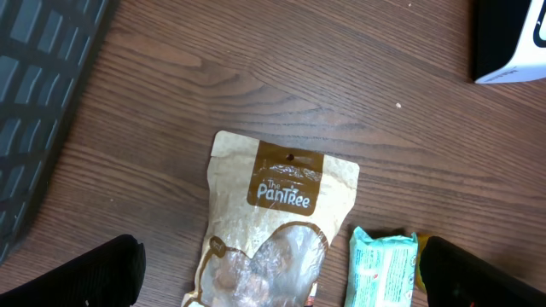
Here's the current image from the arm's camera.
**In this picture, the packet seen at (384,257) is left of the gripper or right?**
right

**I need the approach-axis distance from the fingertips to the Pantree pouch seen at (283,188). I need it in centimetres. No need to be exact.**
16 cm

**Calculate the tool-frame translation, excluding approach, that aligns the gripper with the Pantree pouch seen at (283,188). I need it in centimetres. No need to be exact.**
right 1 cm; down 8 cm

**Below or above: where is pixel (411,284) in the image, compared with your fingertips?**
below

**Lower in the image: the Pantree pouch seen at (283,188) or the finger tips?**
the finger tips

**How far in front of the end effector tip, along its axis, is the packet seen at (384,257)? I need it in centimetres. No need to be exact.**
14 cm

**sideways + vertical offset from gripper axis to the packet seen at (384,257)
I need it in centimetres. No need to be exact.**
right 12 cm; down 15 cm

